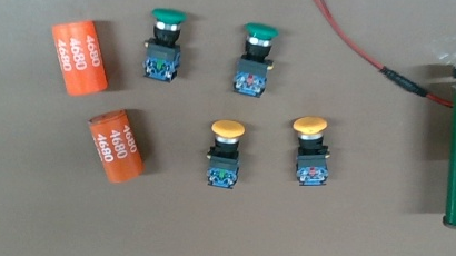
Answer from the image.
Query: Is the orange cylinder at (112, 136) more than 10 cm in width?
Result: no
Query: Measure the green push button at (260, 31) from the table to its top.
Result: Its top is 3.0 cm up.
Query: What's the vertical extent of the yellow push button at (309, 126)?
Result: It stands 3.0 cm high.
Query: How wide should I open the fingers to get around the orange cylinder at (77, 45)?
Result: 4.5 cm, roughly.
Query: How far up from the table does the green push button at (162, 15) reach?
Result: It's 3.3 cm tall.
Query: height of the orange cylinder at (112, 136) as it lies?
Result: It's 4.0 cm tall.
